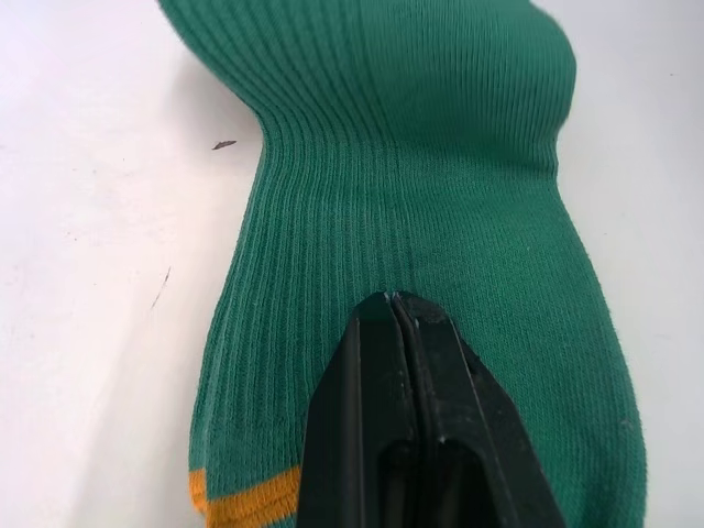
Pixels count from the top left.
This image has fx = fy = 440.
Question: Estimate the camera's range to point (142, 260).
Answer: ~4.5 in

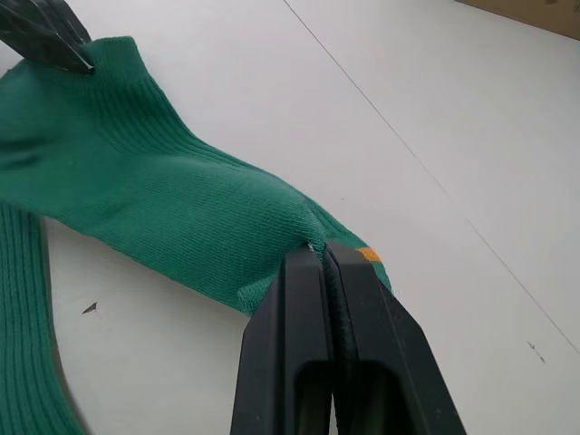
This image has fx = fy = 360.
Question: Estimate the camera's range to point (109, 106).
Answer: ~7.3 in

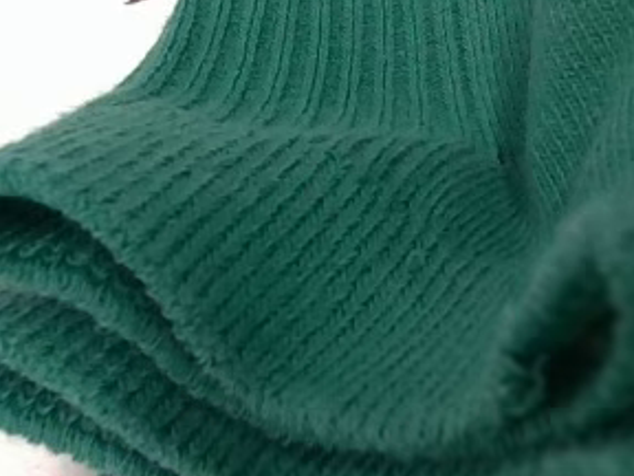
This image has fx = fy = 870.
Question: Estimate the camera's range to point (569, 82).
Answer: ~3.4 in

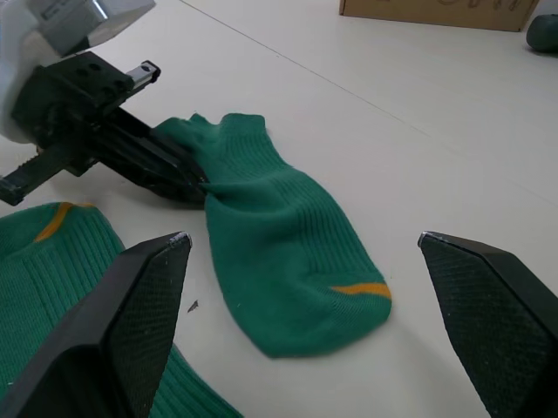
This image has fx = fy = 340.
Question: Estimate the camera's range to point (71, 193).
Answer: ~8.3 in

